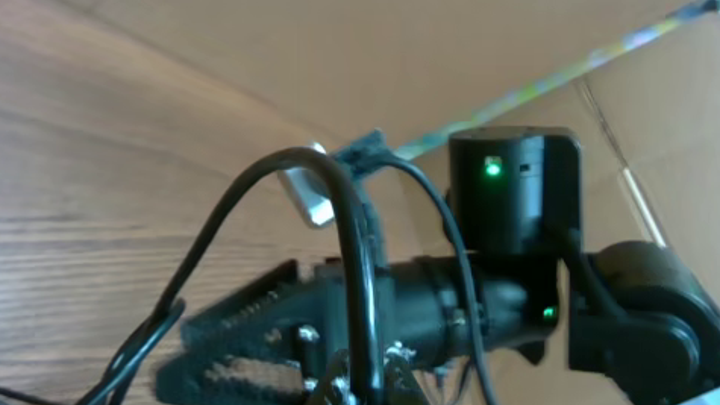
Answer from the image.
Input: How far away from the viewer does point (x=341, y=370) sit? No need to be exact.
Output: approximately 0.08 meters
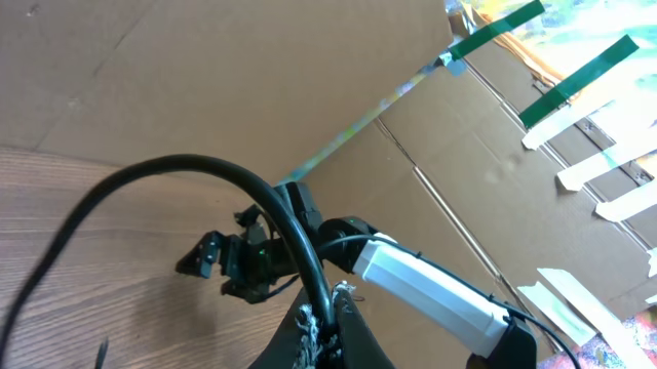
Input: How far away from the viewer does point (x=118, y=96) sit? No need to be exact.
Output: approximately 0.55 meters
